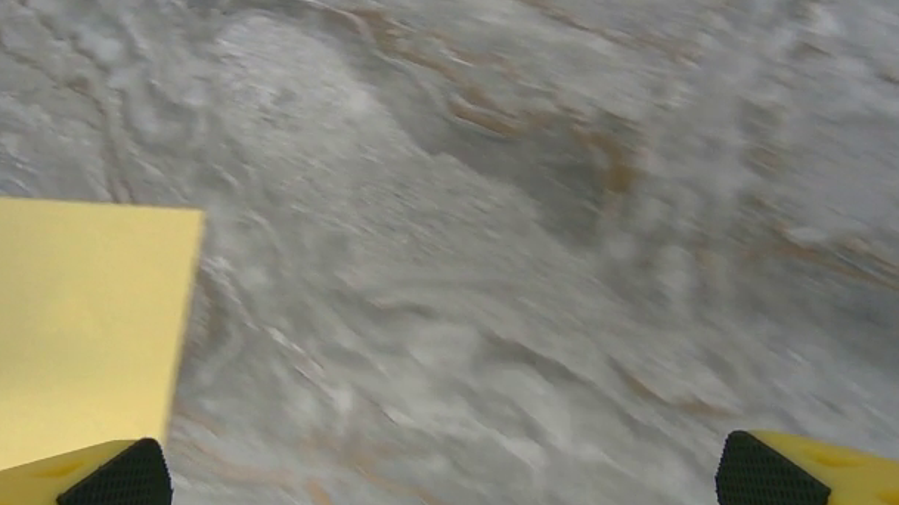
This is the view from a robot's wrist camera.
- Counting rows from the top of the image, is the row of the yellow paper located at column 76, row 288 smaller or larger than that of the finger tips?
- Smaller.
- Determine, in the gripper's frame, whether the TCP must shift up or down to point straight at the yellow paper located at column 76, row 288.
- Down.
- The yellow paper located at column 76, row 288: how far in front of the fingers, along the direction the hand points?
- 11.1cm.
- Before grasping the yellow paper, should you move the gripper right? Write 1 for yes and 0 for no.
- 0
